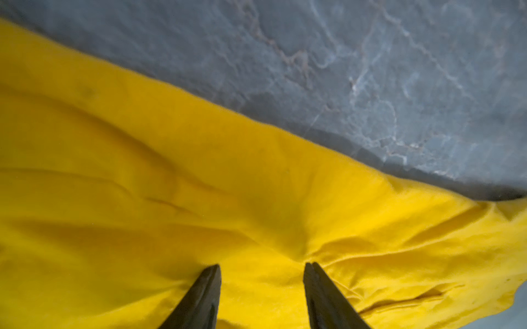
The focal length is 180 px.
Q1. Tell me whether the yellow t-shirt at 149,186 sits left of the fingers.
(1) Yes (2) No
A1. (1) Yes

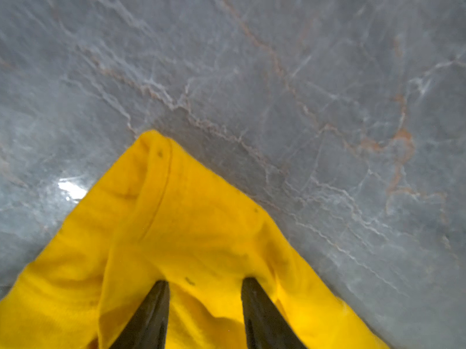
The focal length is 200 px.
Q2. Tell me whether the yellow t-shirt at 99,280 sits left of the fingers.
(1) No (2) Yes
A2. (2) Yes

